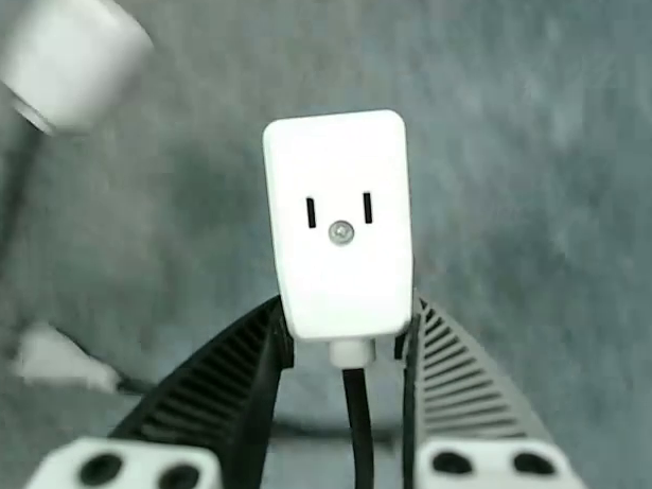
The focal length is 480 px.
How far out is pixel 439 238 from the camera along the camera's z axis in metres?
0.178

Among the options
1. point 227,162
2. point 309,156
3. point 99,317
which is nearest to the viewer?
point 309,156

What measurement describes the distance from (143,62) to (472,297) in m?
0.152

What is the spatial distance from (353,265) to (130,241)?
12.2 centimetres

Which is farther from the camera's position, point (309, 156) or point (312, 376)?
point (312, 376)

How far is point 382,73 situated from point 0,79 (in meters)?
0.150

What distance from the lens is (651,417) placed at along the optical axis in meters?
0.188

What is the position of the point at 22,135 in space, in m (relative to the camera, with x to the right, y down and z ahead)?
(-0.122, -0.044, 0.192)

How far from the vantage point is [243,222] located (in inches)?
7.38

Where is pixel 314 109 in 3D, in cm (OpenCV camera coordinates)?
(-0.4, -4.9, 17.4)

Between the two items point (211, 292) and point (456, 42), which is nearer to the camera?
point (456, 42)

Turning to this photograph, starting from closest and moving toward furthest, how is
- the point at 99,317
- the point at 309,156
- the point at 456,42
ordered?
1. the point at 309,156
2. the point at 456,42
3. the point at 99,317

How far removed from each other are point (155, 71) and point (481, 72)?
11.8 centimetres

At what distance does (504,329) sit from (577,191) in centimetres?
5.7

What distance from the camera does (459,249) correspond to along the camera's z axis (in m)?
0.179

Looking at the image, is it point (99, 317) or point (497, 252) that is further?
point (99, 317)

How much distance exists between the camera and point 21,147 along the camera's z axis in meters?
0.194

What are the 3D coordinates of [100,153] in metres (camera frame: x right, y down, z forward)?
(-0.089, -0.036, 0.189)

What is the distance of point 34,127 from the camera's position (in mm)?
191

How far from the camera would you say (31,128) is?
191mm

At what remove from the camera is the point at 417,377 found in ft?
0.320

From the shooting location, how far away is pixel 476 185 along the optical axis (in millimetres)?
172
